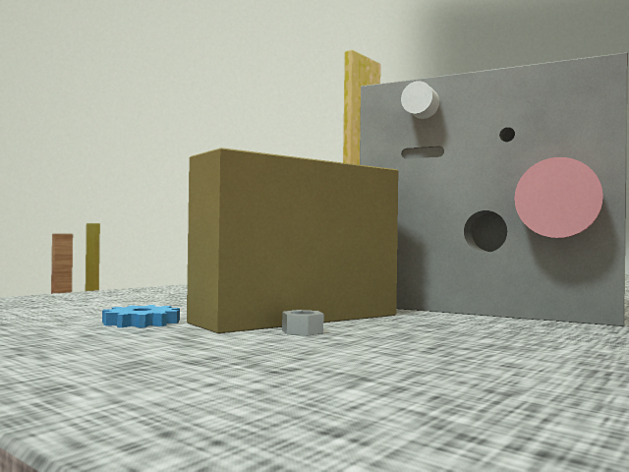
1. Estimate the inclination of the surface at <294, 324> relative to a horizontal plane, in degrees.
90°.
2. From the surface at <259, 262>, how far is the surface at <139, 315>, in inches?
2.7 inches.
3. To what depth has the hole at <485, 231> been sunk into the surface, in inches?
1.0 inches.
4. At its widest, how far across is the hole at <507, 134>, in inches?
0.4 inches.
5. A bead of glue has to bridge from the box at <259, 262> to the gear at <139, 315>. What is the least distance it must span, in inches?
0.2 inches.
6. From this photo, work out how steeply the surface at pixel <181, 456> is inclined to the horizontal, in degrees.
0°.
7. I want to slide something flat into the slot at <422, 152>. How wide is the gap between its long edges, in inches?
0.3 inches.
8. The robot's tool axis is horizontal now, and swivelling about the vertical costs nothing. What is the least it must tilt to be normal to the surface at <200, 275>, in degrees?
0°.
